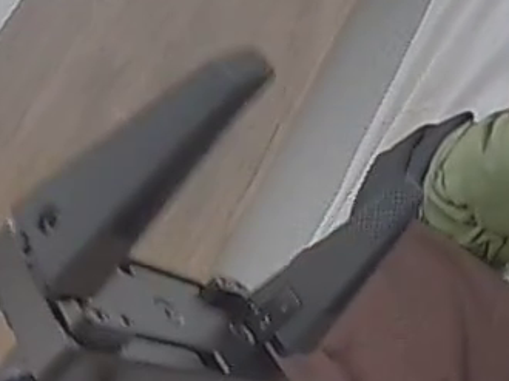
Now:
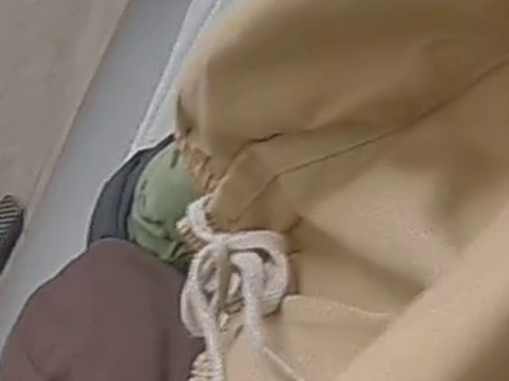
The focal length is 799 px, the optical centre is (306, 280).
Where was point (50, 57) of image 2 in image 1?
[293, 15]
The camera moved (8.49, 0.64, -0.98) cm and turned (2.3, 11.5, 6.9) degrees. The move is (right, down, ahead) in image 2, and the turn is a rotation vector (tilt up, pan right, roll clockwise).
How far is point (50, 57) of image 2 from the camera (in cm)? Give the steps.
Same point in image 1: (293, 15)
Lens distortion: too large to triangulate
Estimated depth ≈ 106.4 cm
